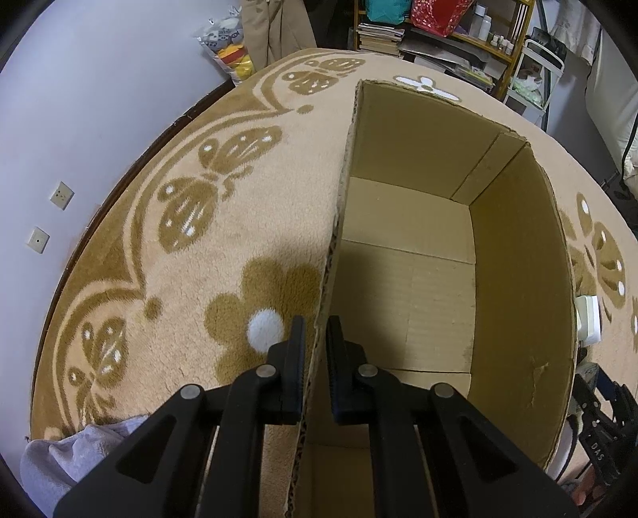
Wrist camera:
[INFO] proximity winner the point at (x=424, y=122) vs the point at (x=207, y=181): point at (x=424, y=122)
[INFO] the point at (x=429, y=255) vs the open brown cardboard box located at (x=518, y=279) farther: point at (x=429, y=255)
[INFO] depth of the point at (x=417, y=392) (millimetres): 70
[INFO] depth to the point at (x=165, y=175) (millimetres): 268
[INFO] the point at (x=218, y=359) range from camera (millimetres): 178
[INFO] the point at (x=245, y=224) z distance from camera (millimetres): 225
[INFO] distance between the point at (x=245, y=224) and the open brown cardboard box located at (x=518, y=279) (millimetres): 237
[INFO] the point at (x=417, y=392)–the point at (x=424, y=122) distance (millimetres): 166
